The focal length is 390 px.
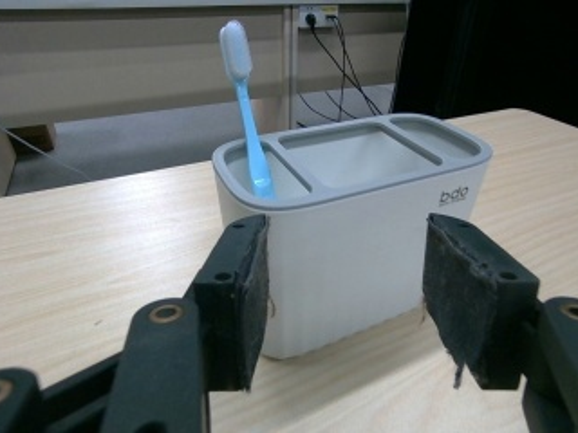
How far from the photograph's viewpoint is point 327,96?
6.756 feet

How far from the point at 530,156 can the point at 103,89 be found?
4.558 ft

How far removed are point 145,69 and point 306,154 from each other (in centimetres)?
138.2

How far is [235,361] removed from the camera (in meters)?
0.075

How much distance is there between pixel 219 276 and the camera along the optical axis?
7.6cm

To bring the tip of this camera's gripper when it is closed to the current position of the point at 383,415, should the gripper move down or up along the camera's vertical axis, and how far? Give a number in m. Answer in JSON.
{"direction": "down", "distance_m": 0.099}

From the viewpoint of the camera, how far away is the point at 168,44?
1404 millimetres

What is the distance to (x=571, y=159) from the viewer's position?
460mm

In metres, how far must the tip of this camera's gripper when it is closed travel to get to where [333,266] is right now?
0.087

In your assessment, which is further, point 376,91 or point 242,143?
point 376,91

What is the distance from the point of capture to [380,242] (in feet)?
0.660

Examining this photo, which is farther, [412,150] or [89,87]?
[89,87]

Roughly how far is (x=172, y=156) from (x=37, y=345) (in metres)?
1.814

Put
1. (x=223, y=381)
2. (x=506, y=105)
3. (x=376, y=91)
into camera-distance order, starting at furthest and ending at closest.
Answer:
(x=376, y=91), (x=506, y=105), (x=223, y=381)

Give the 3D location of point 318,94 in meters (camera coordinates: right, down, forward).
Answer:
(0.163, -0.651, 2.082)

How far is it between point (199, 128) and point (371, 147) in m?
2.141

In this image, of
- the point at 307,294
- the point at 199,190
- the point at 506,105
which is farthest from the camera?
the point at 506,105

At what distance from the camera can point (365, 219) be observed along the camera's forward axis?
0.186 m

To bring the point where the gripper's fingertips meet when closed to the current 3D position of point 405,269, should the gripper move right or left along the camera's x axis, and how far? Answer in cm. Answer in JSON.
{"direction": "right", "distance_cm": 5.1}

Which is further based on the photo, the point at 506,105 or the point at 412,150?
the point at 506,105

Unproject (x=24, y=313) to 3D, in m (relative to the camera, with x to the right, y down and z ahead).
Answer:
(-0.173, 0.063, 0.266)

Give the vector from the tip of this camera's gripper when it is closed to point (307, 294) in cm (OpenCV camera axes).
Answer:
(-0.8, 3.4, 8.9)

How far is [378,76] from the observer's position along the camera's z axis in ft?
5.829

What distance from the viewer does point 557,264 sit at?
11.95 inches

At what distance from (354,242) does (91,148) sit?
2121 mm

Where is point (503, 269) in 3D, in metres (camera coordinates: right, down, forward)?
(0.040, 0.010, 0.070)

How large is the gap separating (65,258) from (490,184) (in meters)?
0.409
